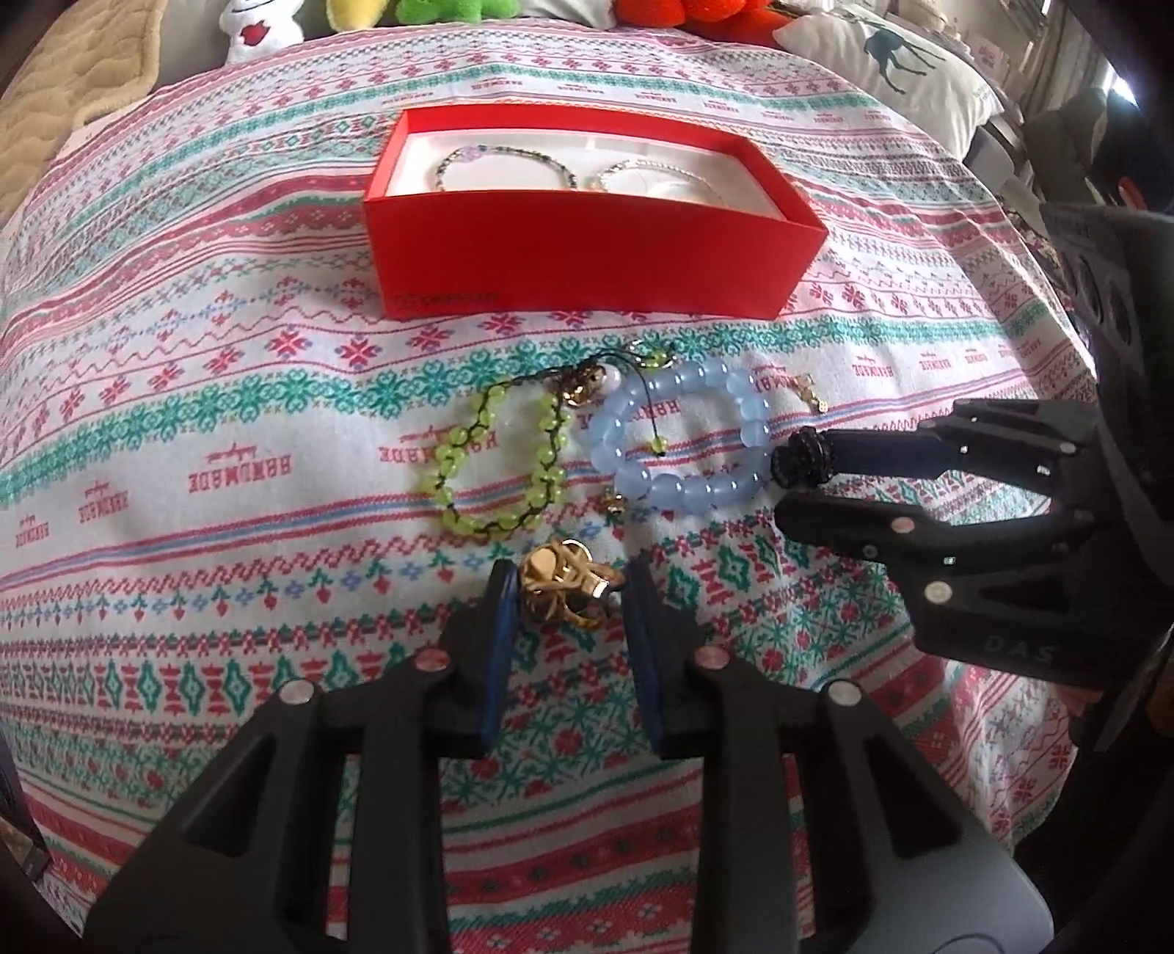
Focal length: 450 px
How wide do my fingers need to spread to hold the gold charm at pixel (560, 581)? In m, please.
About 0.025 metres across.

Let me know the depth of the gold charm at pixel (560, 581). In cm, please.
11.7 centimetres or so.

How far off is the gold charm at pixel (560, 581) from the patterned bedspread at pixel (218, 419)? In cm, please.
Approximately 12.5 centimetres.

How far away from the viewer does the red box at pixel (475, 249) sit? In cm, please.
That's 14.3 centimetres.

